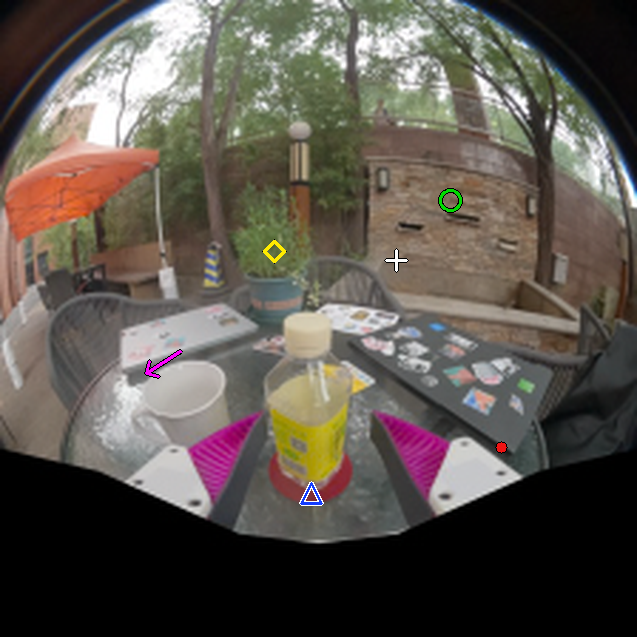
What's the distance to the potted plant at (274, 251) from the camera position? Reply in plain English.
It's roughly 54.7 centimeters from the lens.
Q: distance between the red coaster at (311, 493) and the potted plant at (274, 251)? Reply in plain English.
Just about 48.5 centimeters.
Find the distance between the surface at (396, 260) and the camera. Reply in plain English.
About 306.6 centimeters.
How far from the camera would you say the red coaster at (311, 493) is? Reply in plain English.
Close to 19.2 centimeters.
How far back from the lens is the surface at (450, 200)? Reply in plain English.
Around 257.8 centimeters.
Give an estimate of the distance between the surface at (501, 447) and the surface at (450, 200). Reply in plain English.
roughly 322.2 centimeters
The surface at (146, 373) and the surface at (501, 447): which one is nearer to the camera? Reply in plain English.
It's the surface at (501, 447).
